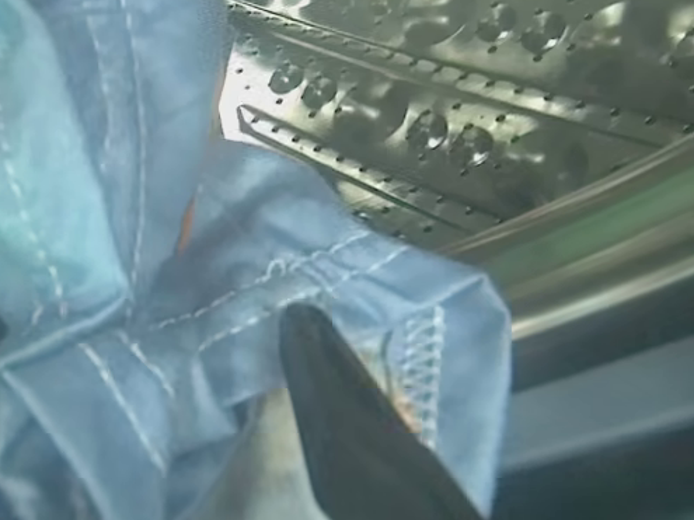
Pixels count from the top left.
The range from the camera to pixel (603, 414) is 102 millimetres.
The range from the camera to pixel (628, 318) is 104 millimetres.
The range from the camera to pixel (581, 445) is 102 millimetres.
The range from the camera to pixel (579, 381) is 104 millimetres.
